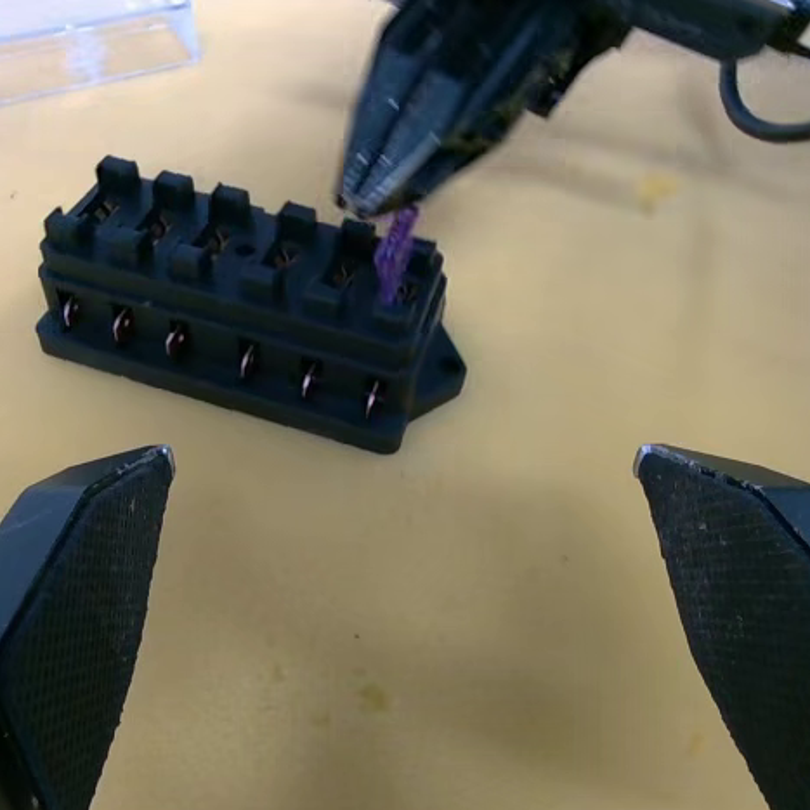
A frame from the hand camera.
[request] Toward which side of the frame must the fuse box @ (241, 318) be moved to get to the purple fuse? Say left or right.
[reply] Right
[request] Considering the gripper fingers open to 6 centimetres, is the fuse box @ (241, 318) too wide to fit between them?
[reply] No
